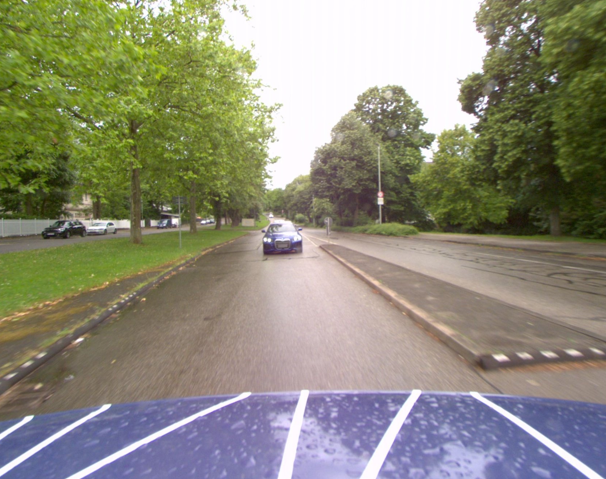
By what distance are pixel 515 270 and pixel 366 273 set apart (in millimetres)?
4679

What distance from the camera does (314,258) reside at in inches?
547

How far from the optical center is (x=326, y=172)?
1407 inches

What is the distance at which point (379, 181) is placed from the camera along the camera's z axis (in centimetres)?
4436

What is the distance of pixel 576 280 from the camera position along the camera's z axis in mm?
8248

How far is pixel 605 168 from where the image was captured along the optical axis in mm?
12285

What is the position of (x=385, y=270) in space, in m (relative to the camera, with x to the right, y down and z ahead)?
(2.41, 0.87, 9.61)

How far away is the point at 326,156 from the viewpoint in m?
37.6

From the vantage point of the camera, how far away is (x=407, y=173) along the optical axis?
39.2 meters

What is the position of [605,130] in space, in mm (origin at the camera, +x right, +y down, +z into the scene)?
(11386, -4085, 12120)

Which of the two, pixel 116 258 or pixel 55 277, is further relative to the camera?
pixel 116 258

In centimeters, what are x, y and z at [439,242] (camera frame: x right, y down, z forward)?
(914, 17, 2199)

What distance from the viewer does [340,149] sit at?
3522cm

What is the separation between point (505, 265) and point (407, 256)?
3.55 meters

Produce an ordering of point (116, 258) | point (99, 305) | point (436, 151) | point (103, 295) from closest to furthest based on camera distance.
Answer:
1. point (99, 305)
2. point (103, 295)
3. point (116, 258)
4. point (436, 151)

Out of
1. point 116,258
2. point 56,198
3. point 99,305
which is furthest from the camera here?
point 56,198

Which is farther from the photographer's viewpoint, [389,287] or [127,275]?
[127,275]

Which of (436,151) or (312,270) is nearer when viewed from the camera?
(312,270)

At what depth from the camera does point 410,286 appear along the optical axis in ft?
23.8

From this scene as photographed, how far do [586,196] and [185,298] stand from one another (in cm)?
2276

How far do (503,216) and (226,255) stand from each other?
83.8 feet

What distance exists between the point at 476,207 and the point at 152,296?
29.9 meters

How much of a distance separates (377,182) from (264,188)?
32.1 m
